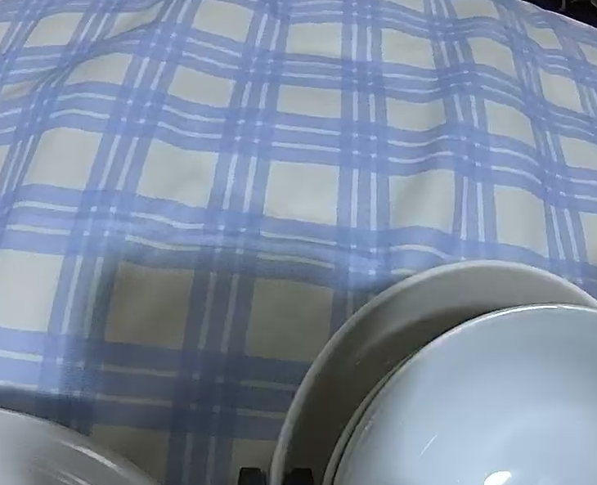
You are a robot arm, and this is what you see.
Taking depth into account, what's the distance between the surface at x=256, y=202 and the surface at x=518, y=177? Round it. Tell me briefly. -> Roughly 0.12 meters.
Need depth of the surface at x=518, y=177 from the camera. Round it. Tell me briefly. -> 0.22 meters, roughly.
Estimate the camera's range to the surface at x=222, y=195. Round it. Tell me briefly. -> 0.20 meters from the camera.
Distance from camera to the surface at x=368, y=446: does it exceed 0.15 meters? (yes/no) -> No
